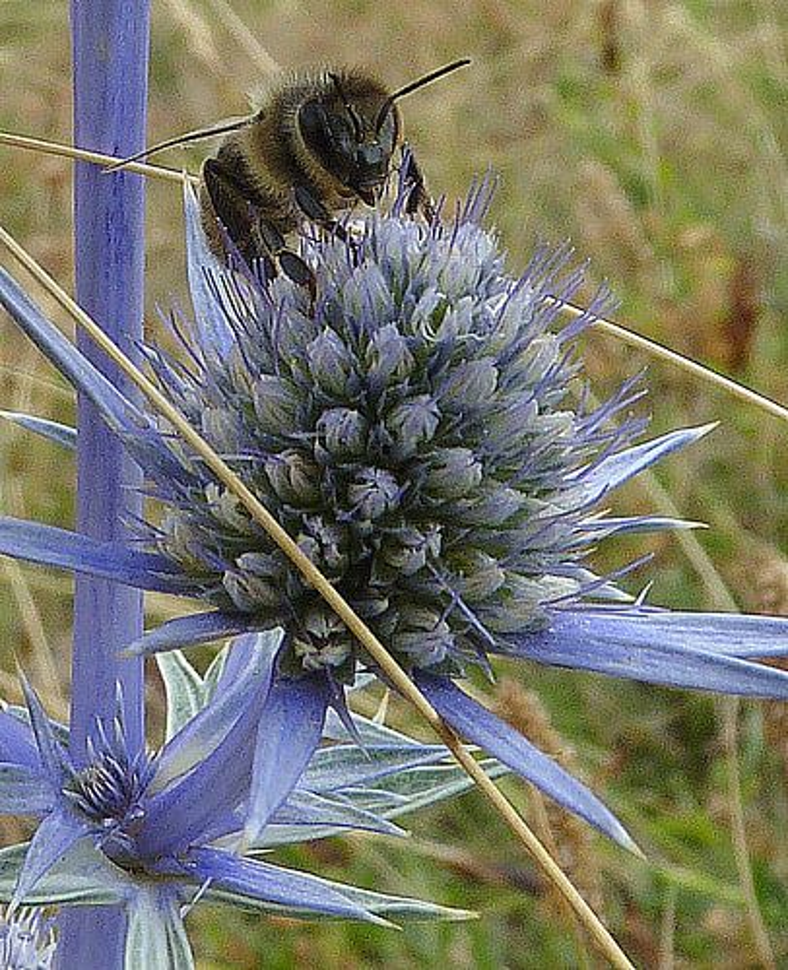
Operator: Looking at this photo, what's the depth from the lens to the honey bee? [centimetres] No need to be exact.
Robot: 8
